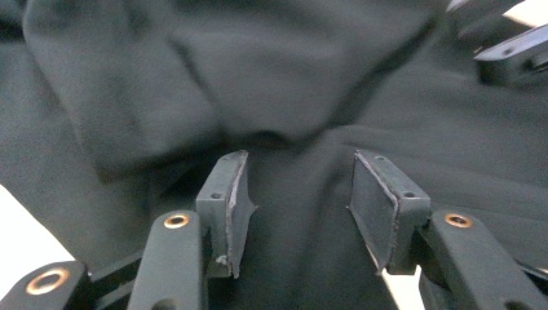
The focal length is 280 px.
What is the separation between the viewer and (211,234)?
73 mm

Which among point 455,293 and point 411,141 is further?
point 411,141

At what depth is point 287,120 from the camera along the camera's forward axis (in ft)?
0.42

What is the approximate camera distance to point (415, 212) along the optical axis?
0.230 ft

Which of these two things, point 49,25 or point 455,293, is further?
point 49,25

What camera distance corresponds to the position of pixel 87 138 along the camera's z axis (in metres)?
0.10

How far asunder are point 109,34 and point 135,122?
50 millimetres

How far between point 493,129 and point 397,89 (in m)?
0.06

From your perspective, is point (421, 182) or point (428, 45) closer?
point (421, 182)

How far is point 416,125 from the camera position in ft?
0.49

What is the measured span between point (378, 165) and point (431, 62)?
0.12m

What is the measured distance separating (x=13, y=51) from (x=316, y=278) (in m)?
0.18

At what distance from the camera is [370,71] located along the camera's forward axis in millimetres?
163

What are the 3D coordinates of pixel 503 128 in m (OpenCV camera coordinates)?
(0.128, -0.015, 0.156)

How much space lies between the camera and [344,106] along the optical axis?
0.492 ft

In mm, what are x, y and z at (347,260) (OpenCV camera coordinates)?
(27, 39, 103)

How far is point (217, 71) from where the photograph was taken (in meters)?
0.12

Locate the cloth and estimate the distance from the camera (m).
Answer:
(278, 78), 0.135 m
